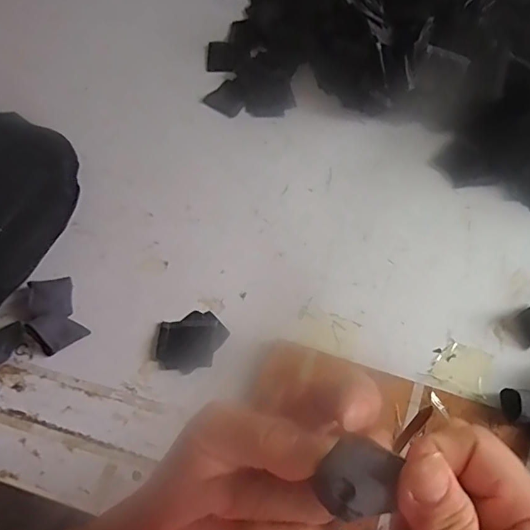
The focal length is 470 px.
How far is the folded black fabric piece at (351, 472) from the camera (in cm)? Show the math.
Endpoints: (310, 478), (398, 478)
Actual span ~ 3.0 cm
Span in pixels = 398 - 310 = 88 px
Depth = focal length * actual span / span in pixels = 470 * 3.0 / 88 = 16.0 cm
